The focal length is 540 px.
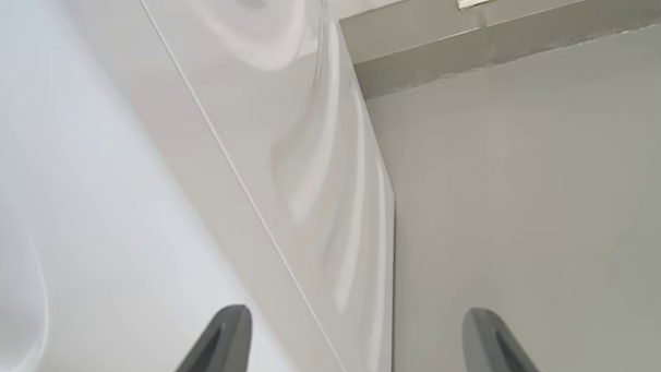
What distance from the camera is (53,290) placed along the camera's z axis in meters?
0.272

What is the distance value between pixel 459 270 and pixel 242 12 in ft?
1.270

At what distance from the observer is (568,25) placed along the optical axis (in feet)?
2.876

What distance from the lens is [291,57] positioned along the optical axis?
40.6cm

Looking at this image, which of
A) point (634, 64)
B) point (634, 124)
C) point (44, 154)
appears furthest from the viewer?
point (634, 64)

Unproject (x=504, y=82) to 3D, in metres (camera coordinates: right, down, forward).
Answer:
(0.281, -0.164, 0.883)

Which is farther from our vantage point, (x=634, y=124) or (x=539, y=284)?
(x=634, y=124)

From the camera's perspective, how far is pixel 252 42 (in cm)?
33.2

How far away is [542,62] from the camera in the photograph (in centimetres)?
89.3

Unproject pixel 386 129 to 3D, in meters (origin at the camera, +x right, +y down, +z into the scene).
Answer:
(0.093, -0.090, 0.892)

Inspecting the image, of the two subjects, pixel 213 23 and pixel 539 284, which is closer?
pixel 213 23

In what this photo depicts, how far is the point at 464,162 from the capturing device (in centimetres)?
75.1

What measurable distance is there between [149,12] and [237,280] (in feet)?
0.406

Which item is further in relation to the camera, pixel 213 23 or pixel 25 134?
pixel 213 23

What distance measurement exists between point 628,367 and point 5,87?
19.07 inches

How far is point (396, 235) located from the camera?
0.679m

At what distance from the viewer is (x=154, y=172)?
221 millimetres

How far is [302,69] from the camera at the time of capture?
0.424 metres

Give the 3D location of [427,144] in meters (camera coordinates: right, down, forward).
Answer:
(0.146, -0.060, 0.822)

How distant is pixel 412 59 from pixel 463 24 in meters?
0.100

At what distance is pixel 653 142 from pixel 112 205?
646 mm

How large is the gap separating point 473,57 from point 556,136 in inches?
9.85

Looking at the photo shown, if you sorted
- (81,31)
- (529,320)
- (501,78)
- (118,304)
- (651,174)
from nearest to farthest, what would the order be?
(81,31), (118,304), (529,320), (651,174), (501,78)
